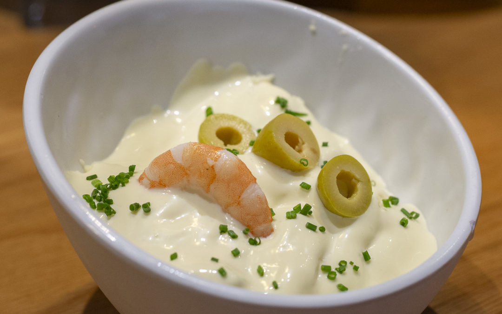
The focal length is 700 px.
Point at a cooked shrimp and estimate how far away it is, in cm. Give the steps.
Position in the image: (213, 181)
Endpoints: (159, 155), (271, 215)
Apparent size = √((271 - 159)² + (215 - 155)²) = 127 px
True size ≈ 3.6 cm
Distance = focal length · true size / apparent size = 700 · 3.6 / 127 = 19.8 cm
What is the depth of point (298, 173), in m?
0.221
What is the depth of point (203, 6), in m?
0.258
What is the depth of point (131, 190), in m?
0.201
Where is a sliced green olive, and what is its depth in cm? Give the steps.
Position in the image: (287, 143)
Endpoints: (259, 132), (319, 155)
Apparent size = √((319 - 259)² + (155 - 132)²) = 64 px
True size ≈ 2.0 cm
Distance = focal length · true size / apparent size = 700 · 2.0 / 64 = 21.9 cm
